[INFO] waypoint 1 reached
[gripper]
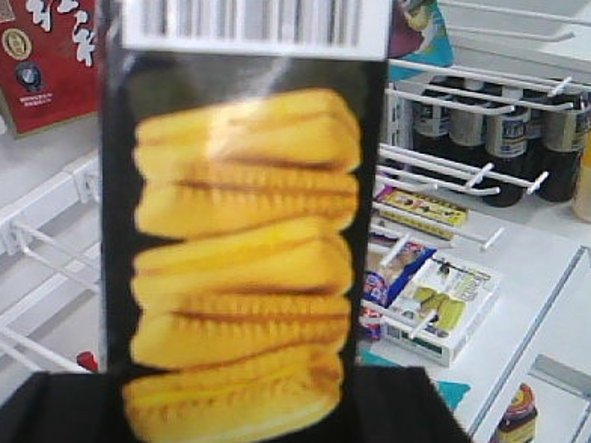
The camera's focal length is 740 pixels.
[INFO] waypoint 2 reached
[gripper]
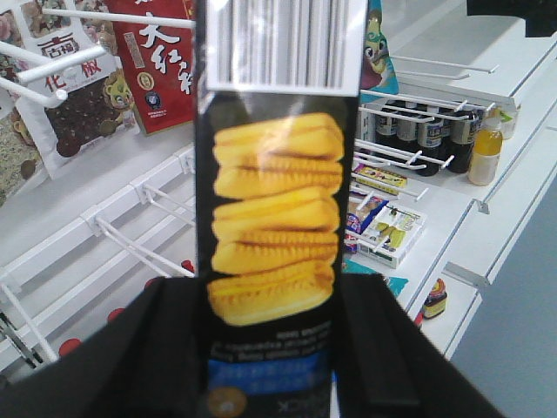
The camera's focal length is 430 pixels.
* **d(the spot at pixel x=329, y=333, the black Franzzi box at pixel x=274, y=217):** 3 cm
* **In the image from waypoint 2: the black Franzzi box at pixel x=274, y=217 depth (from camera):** 9 cm
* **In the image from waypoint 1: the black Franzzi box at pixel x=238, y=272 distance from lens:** 9 cm
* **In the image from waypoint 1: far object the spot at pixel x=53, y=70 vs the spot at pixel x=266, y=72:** the spot at pixel x=53, y=70
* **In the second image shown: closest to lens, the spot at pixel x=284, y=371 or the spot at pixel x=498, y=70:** the spot at pixel x=284, y=371
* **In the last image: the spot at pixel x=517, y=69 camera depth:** 100 cm
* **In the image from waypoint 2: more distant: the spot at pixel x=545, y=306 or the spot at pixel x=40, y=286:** the spot at pixel x=545, y=306
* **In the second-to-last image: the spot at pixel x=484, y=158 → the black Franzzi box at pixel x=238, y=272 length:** 117 cm
